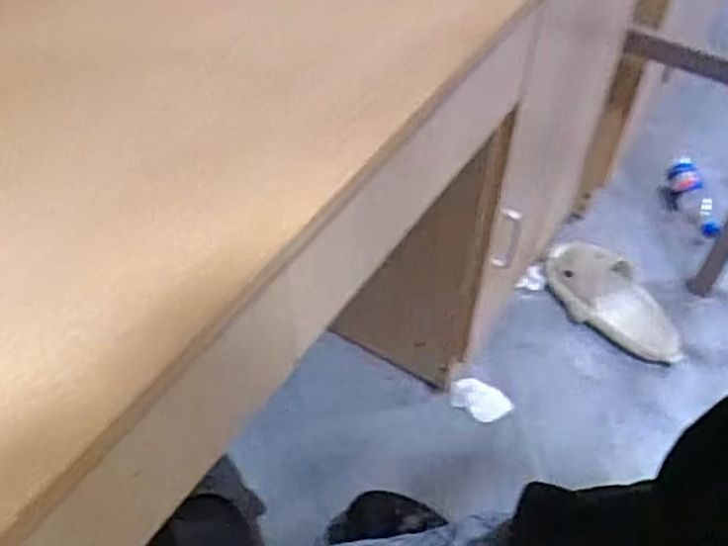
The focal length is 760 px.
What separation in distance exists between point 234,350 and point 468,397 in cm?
74.0

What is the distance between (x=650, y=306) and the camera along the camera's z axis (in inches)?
49.24

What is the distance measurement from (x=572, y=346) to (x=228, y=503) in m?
0.584

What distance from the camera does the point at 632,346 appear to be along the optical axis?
122.1 cm

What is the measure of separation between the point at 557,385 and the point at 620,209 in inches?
19.15

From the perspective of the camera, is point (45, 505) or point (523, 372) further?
point (523, 372)

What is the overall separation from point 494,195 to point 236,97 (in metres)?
0.407

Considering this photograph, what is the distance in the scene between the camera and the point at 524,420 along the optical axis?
1147 millimetres

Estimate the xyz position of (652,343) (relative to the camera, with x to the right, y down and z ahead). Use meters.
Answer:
(0.465, 0.114, 1.223)

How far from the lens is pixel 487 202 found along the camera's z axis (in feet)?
2.981

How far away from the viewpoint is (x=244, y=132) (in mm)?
625

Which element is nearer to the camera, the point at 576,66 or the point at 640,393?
the point at 576,66

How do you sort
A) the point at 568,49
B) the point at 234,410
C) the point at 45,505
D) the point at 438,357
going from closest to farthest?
the point at 45,505 < the point at 234,410 < the point at 568,49 < the point at 438,357

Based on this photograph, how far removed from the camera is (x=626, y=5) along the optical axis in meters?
1.017

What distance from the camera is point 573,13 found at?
2.939 feet

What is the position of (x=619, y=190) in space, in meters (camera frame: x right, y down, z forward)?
(0.498, -0.161, 1.478)

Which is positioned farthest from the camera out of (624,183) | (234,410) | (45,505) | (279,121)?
(624,183)

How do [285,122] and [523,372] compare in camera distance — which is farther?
[523,372]

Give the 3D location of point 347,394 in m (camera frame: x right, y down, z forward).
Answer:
(-0.025, 0.183, 1.145)

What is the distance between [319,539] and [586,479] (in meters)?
0.398

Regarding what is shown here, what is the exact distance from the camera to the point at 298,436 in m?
1.108

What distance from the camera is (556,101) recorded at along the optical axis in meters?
1.032

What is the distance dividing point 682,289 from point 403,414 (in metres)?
0.527
